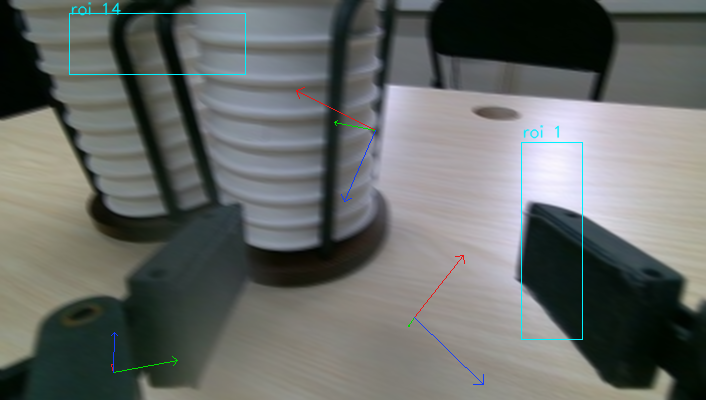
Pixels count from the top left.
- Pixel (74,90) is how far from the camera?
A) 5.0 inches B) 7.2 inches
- B) 7.2 inches
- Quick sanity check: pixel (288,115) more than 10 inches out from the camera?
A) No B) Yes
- A) No
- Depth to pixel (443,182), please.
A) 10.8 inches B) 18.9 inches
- A) 10.8 inches
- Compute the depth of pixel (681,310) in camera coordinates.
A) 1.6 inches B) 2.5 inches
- B) 2.5 inches
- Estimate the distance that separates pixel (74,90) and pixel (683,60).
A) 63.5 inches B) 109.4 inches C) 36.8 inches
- A) 63.5 inches
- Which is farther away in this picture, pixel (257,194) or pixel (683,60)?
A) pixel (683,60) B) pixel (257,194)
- A) pixel (683,60)
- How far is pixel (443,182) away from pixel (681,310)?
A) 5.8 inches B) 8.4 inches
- B) 8.4 inches
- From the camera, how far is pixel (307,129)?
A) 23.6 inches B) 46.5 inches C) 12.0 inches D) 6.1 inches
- D) 6.1 inches
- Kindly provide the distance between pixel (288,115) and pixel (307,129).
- 0.4 inches.
